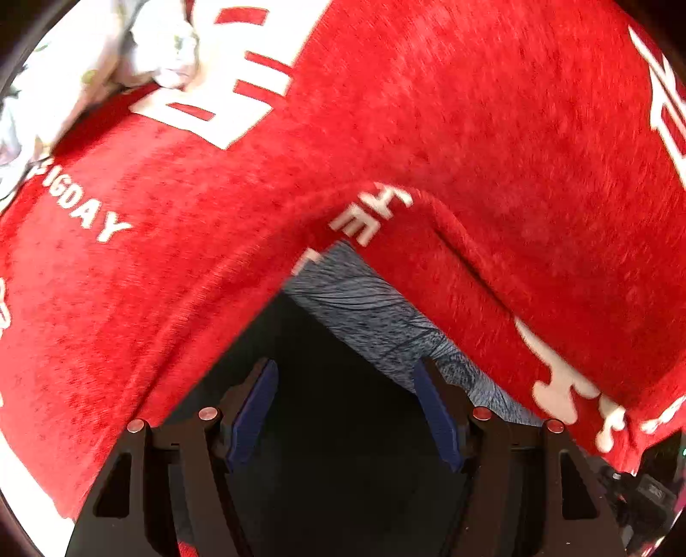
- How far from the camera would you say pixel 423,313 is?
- 0.156 m
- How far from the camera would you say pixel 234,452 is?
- 0.062 m
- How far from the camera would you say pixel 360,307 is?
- 0.148 m
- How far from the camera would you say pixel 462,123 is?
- 0.126 m
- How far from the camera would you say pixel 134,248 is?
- 0.130 m
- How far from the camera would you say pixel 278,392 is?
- 0.124 m
